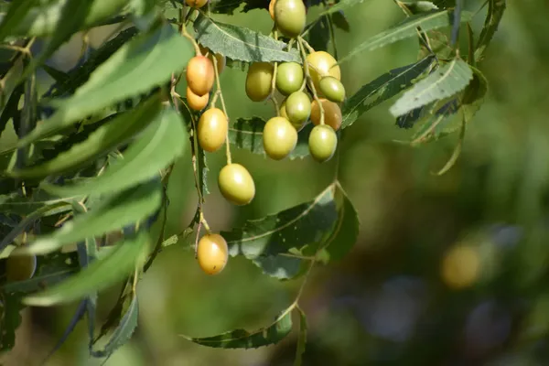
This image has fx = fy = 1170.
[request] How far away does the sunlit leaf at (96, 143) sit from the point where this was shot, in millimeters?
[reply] about 361 mm
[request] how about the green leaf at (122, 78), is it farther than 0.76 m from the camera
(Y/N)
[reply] N
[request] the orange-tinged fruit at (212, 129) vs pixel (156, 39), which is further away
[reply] the orange-tinged fruit at (212, 129)
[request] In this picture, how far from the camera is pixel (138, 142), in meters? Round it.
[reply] about 0.36 m
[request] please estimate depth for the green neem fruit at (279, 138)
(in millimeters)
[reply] about 456 mm
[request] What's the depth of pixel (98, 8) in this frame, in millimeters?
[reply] about 373 mm
